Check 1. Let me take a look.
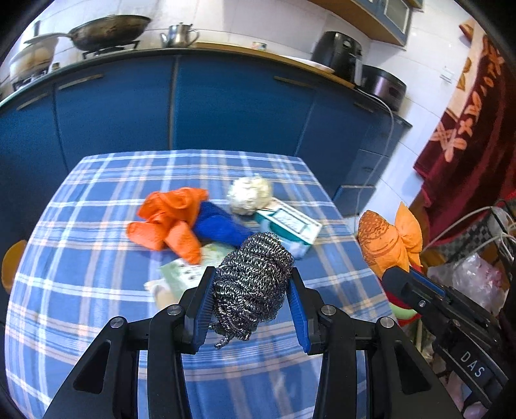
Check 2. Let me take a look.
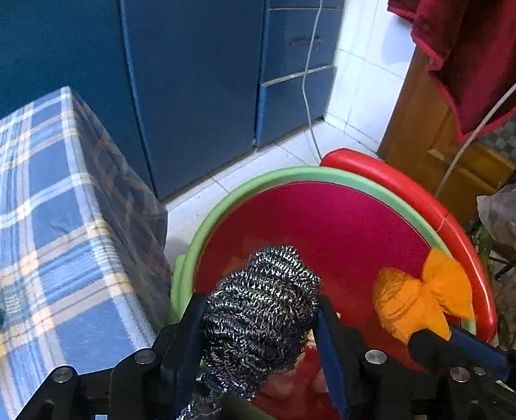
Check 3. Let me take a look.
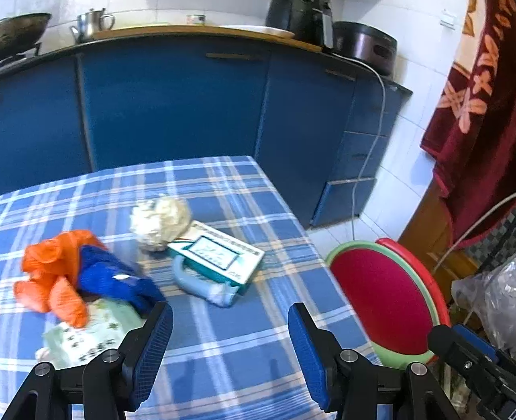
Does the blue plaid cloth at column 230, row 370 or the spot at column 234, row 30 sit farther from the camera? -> the spot at column 234, row 30
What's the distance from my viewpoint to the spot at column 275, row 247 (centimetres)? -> 28.6cm
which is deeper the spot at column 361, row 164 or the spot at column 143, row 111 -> the spot at column 361, row 164
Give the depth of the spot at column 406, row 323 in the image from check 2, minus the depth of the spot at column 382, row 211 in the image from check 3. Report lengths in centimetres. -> -109.4cm
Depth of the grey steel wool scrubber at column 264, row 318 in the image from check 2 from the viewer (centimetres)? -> 9.1cm
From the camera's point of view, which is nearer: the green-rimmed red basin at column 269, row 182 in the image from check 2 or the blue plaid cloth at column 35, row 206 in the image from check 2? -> the blue plaid cloth
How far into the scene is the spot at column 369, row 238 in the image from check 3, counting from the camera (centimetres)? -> 122.7cm
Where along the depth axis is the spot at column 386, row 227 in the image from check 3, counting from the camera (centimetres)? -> 123.1cm
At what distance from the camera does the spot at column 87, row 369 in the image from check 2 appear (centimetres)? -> 9.5cm
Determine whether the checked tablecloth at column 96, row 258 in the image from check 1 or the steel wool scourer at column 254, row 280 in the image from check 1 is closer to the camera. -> the steel wool scourer
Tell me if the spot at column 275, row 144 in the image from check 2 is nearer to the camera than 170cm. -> yes
